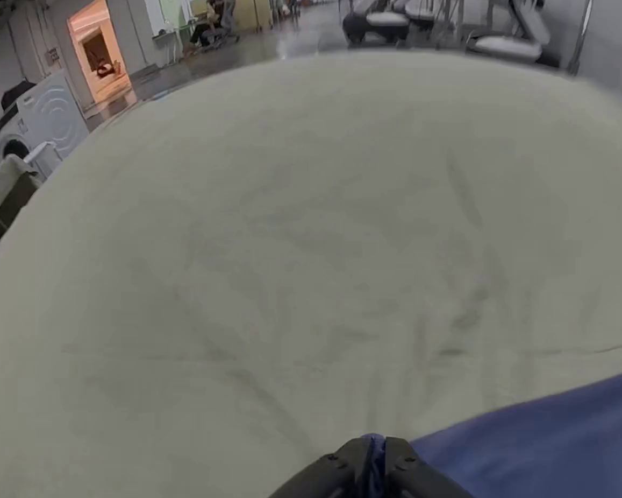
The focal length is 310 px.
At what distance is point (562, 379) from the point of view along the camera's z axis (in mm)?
113

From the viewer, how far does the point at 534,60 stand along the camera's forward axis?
1.555 metres

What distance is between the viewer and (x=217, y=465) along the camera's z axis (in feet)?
0.408

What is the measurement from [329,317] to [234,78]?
0.693 m

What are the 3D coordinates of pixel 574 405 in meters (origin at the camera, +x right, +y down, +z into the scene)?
(0.141, 0.080, 0.105)

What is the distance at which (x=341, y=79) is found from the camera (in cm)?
49.2

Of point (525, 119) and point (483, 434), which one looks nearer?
point (483, 434)

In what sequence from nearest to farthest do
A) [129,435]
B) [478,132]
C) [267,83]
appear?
[129,435]
[478,132]
[267,83]

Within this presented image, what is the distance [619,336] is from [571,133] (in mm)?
326

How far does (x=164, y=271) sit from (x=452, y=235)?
216mm

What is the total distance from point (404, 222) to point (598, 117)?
51.6cm

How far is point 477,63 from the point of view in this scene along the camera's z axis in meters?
0.562

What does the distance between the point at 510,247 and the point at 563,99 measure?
49.3cm

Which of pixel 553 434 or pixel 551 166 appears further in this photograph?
pixel 551 166

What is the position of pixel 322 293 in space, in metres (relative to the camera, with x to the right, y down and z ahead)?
(0.007, 0.026, 0.182)

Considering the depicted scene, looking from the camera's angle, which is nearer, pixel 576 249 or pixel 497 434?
pixel 497 434

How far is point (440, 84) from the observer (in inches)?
17.03

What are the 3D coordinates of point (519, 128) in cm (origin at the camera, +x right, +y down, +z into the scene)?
(24.5, -16.5, 30.6)

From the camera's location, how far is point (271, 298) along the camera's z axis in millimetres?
187

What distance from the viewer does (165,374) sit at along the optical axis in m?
0.166

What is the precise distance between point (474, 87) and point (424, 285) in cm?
43.4

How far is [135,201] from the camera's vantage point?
0.326m

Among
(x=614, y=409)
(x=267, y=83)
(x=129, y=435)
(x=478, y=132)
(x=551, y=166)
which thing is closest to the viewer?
(x=614, y=409)
